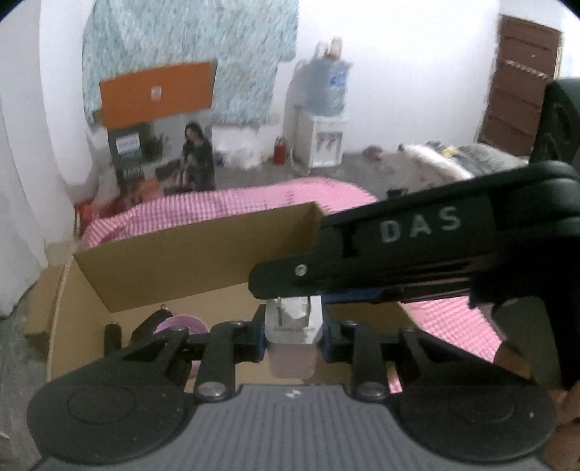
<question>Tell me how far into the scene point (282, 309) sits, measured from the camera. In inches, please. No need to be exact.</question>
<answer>Depth: 4 in.</answer>
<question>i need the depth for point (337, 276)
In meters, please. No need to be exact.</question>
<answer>I'd say 0.08 m.</answer>
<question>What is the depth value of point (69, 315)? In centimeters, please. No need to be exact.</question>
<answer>Point (69, 315) sits about 19 cm away.</answer>
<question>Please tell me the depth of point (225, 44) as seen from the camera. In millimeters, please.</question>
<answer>It's roughly 1203 mm from the lens.</answer>
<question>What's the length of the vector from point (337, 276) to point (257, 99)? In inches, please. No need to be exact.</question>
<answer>approx 68 in</answer>
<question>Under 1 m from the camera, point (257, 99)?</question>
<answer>no</answer>
